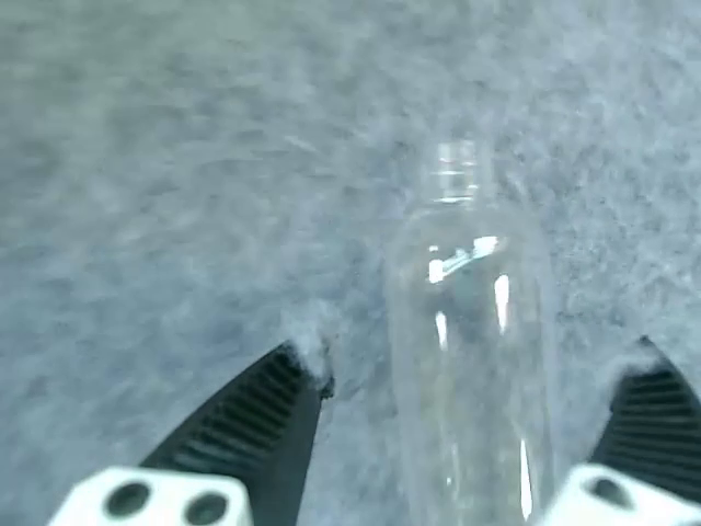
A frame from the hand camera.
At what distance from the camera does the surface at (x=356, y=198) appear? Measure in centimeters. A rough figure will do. Around 15 centimeters.
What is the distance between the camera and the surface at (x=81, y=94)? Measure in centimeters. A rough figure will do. I'd estimate 14 centimeters.
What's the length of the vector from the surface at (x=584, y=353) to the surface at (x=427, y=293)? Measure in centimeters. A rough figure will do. About 5 centimeters, straight-line.
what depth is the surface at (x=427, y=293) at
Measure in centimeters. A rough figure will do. I'd say 14 centimeters.
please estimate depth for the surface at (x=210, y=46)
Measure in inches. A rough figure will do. The camera is 6 inches from the surface at (x=210, y=46).
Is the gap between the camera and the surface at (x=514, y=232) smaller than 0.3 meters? yes
